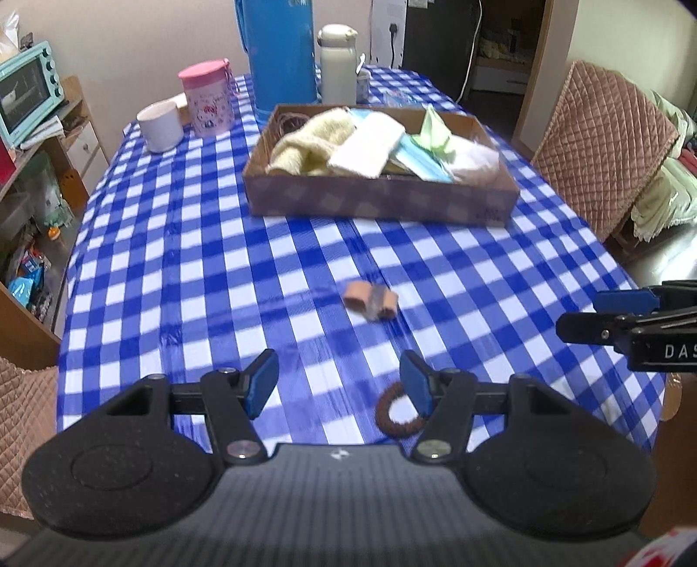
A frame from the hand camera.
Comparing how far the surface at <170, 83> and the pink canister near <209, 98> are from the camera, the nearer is the pink canister near <209, 98>.
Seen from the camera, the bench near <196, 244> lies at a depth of 38 cm.
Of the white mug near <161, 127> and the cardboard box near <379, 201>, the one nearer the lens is the cardboard box.
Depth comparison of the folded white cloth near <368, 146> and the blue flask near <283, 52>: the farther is the blue flask.
